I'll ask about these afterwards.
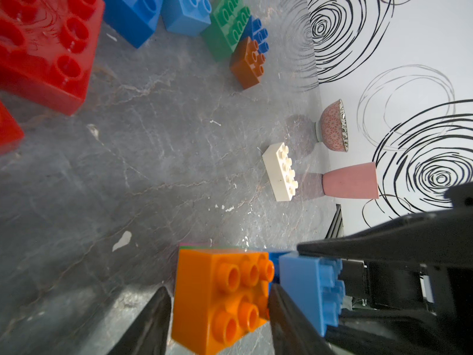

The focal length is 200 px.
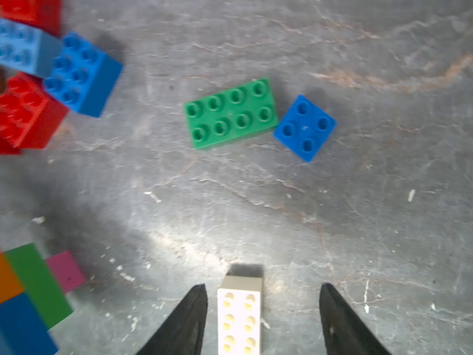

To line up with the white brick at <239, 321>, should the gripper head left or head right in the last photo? left
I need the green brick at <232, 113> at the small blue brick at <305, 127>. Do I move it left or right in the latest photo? right
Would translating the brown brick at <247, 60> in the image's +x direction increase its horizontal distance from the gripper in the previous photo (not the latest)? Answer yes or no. yes
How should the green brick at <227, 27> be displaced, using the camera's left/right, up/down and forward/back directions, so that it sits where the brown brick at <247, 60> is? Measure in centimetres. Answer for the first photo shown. 2.1 cm to the right, then 1.4 cm down, then 2.4 cm forward
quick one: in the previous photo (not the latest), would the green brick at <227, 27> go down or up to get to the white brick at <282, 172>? down
